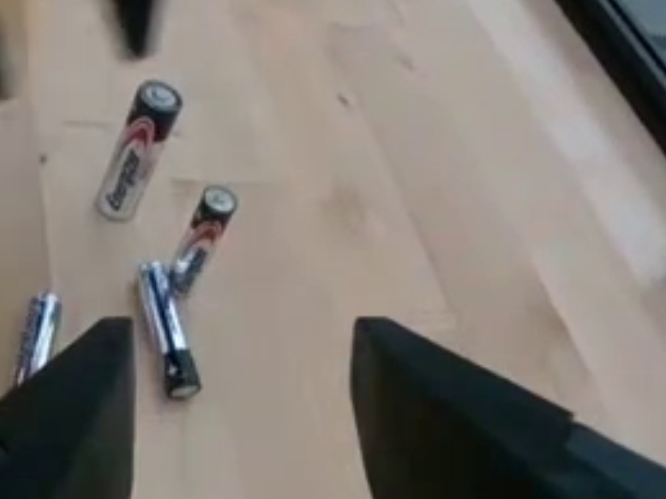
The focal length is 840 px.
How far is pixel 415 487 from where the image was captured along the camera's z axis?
0.09 m

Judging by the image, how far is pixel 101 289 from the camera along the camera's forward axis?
24.8cm

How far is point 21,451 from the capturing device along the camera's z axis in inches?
2.60

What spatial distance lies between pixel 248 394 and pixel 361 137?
13.6cm

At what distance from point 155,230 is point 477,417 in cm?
20.6

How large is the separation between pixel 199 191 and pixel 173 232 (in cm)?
2.2

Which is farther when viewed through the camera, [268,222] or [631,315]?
[631,315]

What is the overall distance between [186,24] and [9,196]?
0.420 ft

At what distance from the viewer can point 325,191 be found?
0.32m

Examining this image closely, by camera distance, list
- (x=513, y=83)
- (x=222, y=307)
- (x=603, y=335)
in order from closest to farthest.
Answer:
(x=222, y=307)
(x=603, y=335)
(x=513, y=83)

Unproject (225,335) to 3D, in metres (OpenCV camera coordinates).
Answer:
(-0.034, 0.026, 0.257)

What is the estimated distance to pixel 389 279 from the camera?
0.30 meters

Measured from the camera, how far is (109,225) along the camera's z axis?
0.866 feet

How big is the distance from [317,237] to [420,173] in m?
0.07

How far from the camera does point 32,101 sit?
28.3 cm

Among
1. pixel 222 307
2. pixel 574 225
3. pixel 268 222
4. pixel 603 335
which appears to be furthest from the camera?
pixel 574 225

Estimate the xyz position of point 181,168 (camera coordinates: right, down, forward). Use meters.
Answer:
(-0.054, -0.029, 0.293)

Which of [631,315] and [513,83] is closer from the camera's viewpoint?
[631,315]

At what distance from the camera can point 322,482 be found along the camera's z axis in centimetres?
24.2

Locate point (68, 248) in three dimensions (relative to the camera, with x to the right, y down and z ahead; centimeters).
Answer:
(-8.2, 0.0, 25.1)

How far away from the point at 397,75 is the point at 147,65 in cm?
11.7

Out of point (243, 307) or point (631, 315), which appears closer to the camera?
point (243, 307)

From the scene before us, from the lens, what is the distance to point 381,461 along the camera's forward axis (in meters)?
0.10
